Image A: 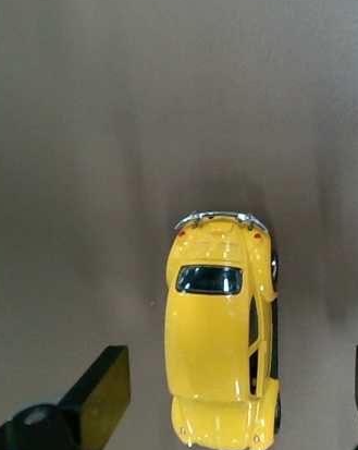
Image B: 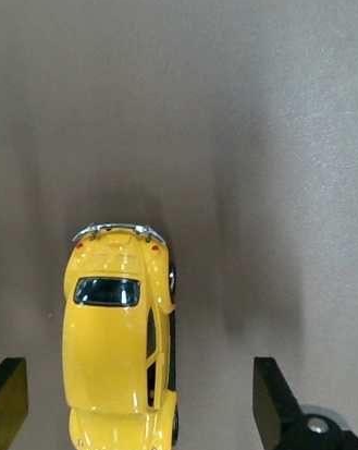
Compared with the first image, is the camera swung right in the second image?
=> Yes.
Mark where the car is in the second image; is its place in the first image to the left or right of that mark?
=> Right.
